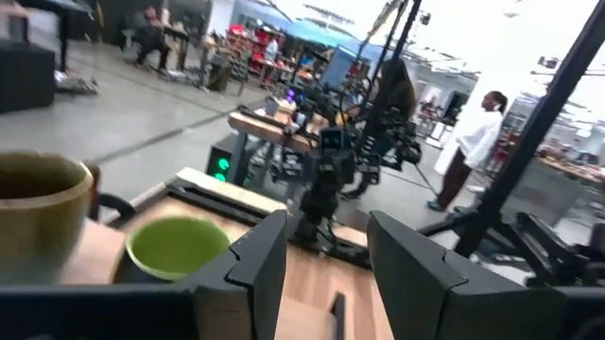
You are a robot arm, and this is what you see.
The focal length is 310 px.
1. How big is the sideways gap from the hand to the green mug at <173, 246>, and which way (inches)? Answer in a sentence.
The lateral shift required before the jaws line up with the green mug at <173, 246> is 5 inches to the left.
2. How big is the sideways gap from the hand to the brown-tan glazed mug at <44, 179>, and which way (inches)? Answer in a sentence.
The lateral shift required before the jaws line up with the brown-tan glazed mug at <44, 179> is 10 inches to the left.
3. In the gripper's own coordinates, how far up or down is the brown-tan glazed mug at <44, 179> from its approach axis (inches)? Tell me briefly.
Shift 2 inches down.
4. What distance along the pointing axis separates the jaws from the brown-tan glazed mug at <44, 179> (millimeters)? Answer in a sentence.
Measured along the approach axis, the fingertips are short of the brown-tan glazed mug at <44, 179> by 179 millimeters.
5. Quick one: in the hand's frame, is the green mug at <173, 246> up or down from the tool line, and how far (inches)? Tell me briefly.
You'd move 4 inches down.
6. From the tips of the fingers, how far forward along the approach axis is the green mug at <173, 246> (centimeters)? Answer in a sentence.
Depth-wise, along the approach, the green mug at <173, 246> lies in front of the fingers by 15 centimeters.
